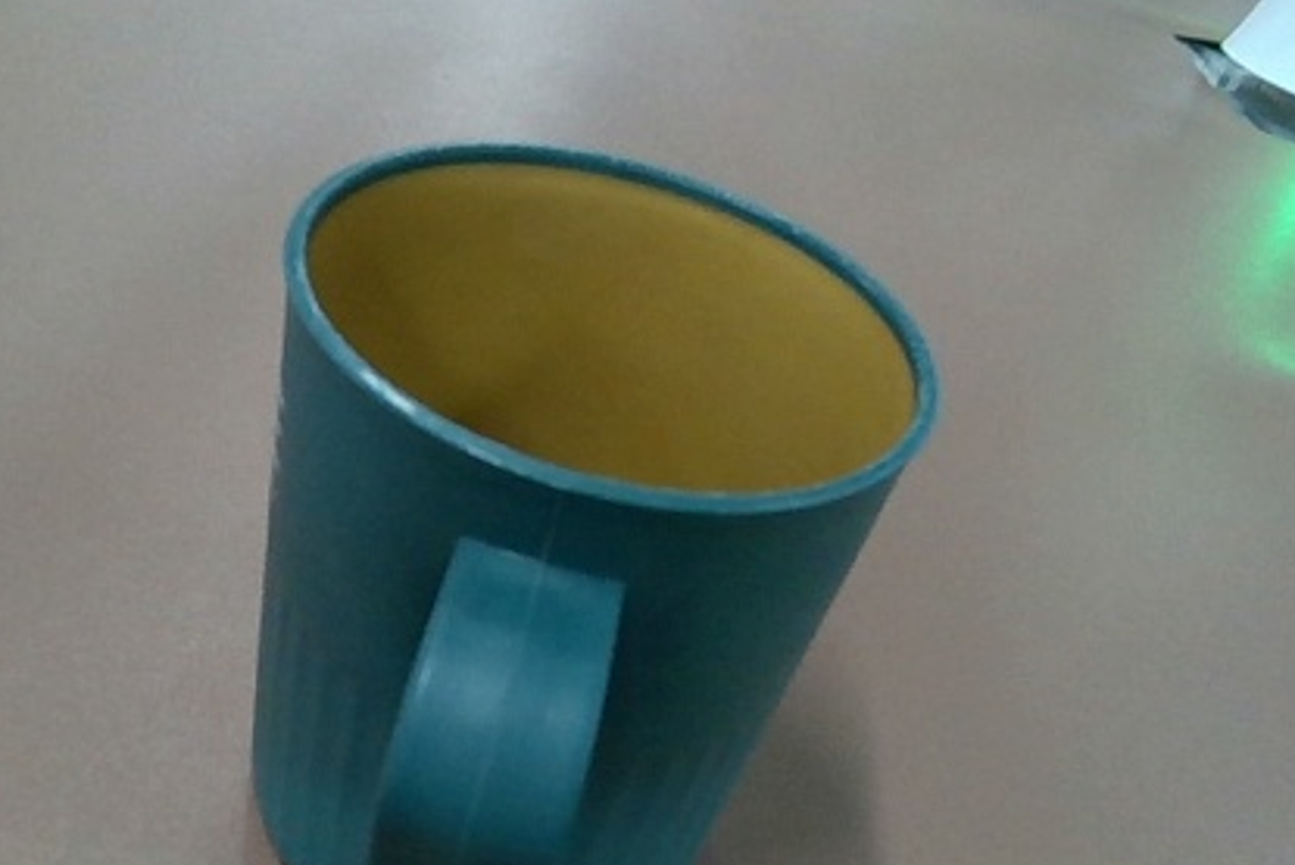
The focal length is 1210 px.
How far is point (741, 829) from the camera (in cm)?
20.6
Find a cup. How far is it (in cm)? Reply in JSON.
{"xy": [606, 416], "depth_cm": 19.8}
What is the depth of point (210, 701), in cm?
20.4
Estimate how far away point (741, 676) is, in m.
0.143
